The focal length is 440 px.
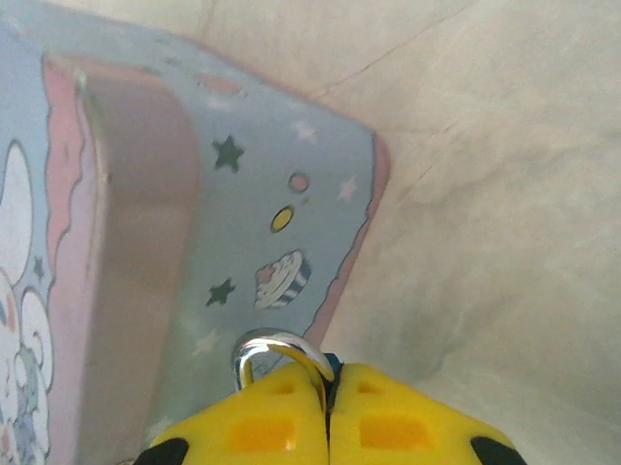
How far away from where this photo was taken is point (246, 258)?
8.4 cm

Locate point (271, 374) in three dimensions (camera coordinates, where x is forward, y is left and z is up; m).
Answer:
(0.085, 0.008, -0.028)

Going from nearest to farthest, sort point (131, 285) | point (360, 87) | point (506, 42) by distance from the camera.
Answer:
1. point (131, 285)
2. point (506, 42)
3. point (360, 87)

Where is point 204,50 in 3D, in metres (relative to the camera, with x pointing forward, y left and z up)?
(0.162, 0.039, 0.068)

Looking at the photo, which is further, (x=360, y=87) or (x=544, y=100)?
(x=360, y=87)

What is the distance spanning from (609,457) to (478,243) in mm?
49

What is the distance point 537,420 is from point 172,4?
190 mm

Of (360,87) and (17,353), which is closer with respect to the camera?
(17,353)

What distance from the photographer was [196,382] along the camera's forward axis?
0.093m

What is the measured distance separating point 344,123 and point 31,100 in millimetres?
65

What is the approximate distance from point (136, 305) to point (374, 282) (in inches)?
2.69

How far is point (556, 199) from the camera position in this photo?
0.287 feet

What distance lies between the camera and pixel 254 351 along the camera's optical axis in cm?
9.5

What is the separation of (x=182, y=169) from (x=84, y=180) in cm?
1.3

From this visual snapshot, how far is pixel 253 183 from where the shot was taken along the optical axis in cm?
7.6

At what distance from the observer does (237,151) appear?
0.238 feet

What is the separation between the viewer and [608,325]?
8.3 centimetres

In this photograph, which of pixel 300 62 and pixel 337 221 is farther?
pixel 300 62

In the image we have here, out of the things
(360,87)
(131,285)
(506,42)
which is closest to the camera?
(131,285)

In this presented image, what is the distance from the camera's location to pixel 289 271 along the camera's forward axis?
98mm

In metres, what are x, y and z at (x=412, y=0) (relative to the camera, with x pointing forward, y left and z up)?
(0.105, -0.025, 0.057)

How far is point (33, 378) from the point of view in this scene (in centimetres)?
8.7

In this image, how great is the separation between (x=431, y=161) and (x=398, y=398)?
0.188ft
